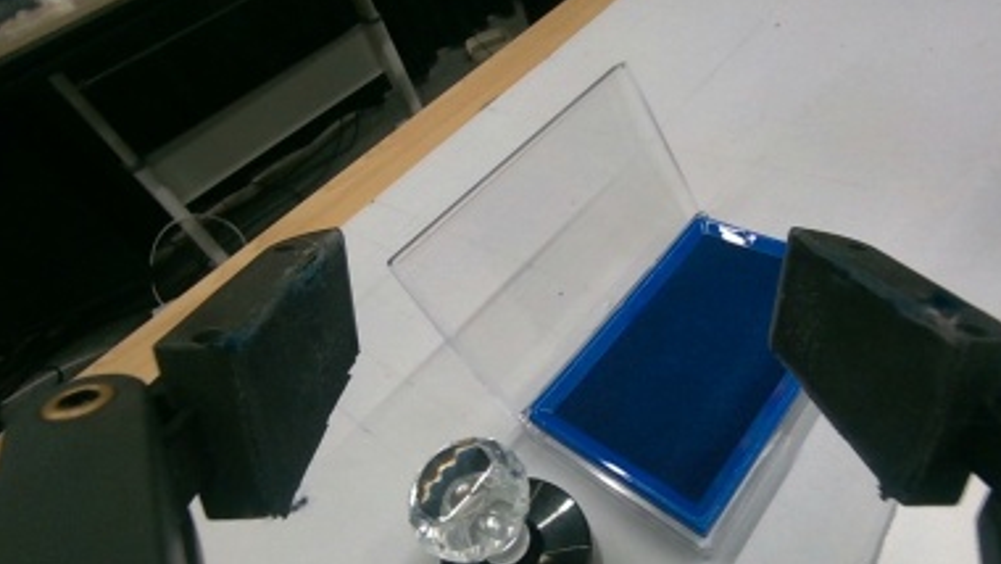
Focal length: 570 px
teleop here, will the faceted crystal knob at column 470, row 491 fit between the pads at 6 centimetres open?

yes

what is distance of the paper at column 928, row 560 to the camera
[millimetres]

Maybe 176 millimetres.

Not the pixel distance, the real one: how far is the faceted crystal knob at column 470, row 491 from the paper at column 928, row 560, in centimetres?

About 14.4 centimetres apart.

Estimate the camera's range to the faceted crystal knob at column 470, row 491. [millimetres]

Close to 153 millimetres.

